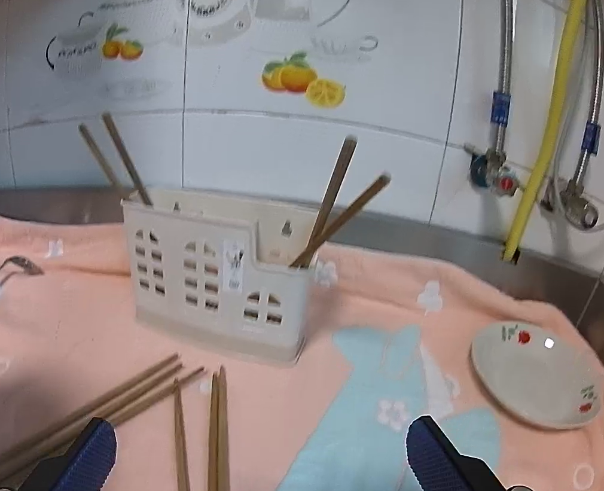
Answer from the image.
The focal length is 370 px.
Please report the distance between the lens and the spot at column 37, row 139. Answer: 45.9 cm.
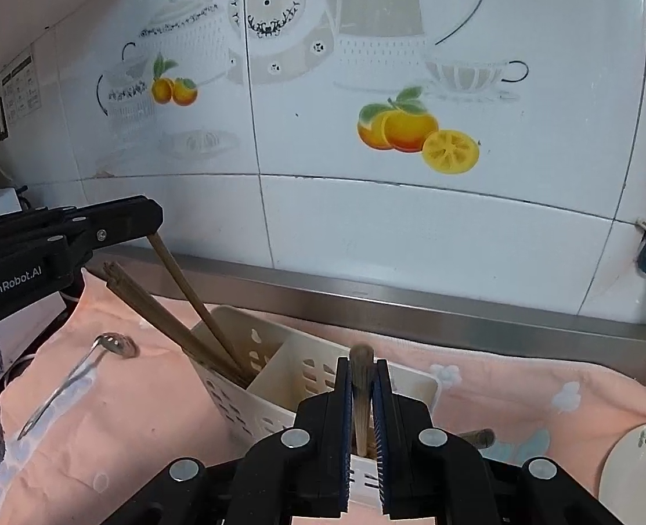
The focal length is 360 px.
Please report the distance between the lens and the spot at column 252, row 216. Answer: 36.7 cm.
